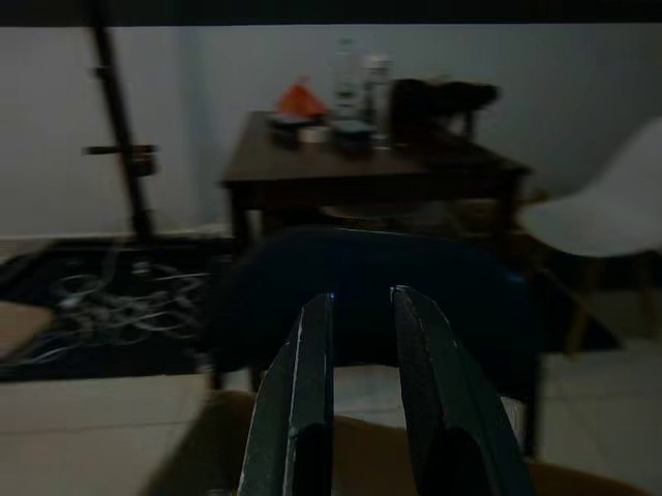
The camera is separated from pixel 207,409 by 50 centimetres.
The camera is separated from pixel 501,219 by 98 centimetres.
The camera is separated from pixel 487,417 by 7 centimetres.
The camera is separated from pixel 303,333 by 9 centimetres.
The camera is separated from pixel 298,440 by 7 centimetres.
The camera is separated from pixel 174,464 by 44 centimetres.
